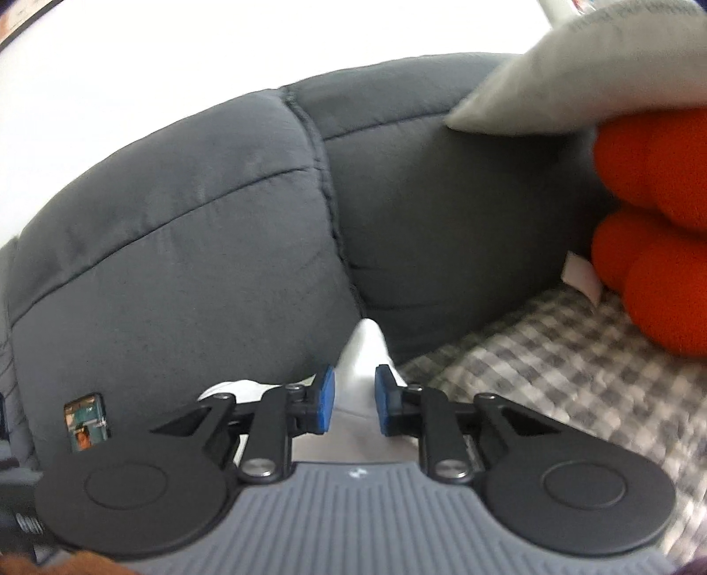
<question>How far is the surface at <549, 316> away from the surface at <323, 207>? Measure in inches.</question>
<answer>11.2 inches</answer>
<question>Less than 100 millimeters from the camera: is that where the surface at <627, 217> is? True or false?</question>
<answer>false</answer>
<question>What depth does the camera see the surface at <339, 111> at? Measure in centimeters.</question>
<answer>40.4 centimeters</answer>
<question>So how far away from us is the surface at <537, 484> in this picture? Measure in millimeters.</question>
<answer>50 millimeters</answer>
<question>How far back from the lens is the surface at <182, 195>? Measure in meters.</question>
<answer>0.327 meters</answer>
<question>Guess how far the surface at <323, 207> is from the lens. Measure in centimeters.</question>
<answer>36.2 centimeters</answer>
